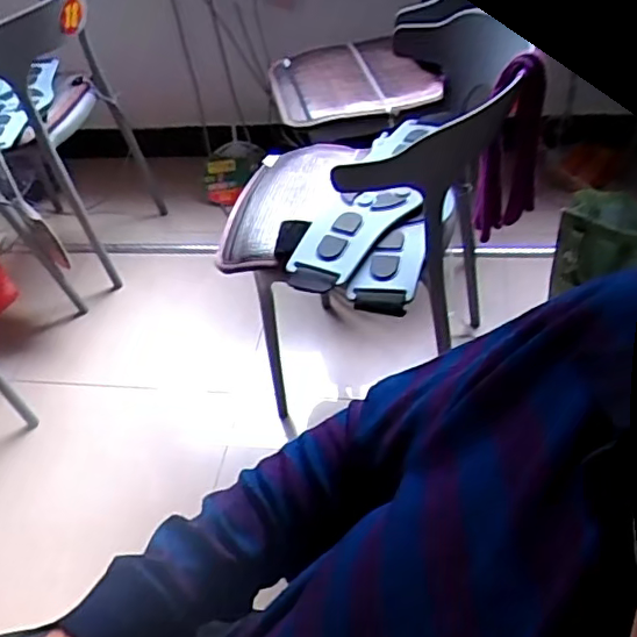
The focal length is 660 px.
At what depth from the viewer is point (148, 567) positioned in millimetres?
407

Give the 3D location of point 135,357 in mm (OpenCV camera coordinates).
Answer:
(-463, 98, 1657)

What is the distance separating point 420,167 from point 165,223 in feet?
4.21

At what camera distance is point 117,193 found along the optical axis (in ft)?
6.92

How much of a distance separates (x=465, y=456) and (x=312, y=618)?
4.76 inches

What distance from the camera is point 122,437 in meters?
1.56

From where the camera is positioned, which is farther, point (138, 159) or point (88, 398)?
point (138, 159)

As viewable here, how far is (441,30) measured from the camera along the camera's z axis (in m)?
1.31

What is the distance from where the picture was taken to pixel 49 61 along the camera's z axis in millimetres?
1646

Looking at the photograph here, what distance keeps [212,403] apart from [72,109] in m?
0.93

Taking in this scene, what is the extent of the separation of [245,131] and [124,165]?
41.6cm

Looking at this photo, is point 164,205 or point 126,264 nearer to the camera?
point 126,264

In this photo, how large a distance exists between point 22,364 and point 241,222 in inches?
29.65

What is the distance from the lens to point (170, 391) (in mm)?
1580

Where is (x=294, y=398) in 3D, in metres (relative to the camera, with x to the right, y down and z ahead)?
(-0.075, 0.250, 2.061)

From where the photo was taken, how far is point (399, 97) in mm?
1676

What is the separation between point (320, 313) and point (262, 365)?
8.04 inches

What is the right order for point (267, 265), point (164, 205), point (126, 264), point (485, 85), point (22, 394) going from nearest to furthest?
point (267, 265)
point (485, 85)
point (22, 394)
point (126, 264)
point (164, 205)

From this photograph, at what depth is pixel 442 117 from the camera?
4.681 feet

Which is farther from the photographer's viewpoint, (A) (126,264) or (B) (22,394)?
(A) (126,264)

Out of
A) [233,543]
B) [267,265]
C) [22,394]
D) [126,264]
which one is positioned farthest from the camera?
[126,264]

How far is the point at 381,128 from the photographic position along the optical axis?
154.6cm

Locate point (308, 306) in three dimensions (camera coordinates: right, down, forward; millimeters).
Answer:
(-25, -31, 1648)
